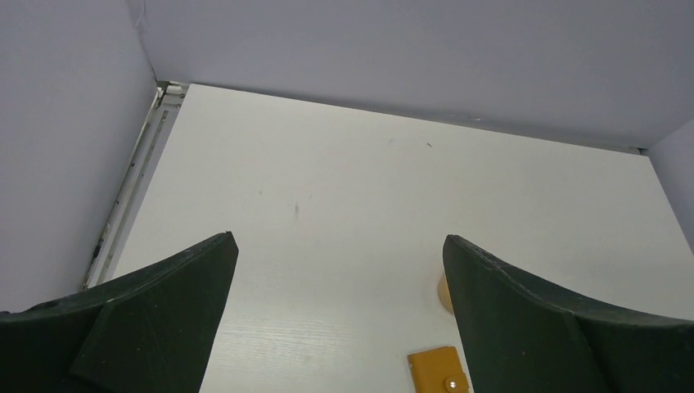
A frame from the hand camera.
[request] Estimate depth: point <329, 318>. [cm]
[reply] I'd say 56.2 cm.
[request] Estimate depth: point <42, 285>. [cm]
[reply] It's roughly 48.5 cm from the lens.
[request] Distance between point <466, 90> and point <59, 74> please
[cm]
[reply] Just about 70.3 cm.
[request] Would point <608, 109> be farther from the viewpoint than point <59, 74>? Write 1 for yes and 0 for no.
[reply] 1
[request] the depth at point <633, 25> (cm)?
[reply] Point <633, 25> sits about 61.7 cm away.
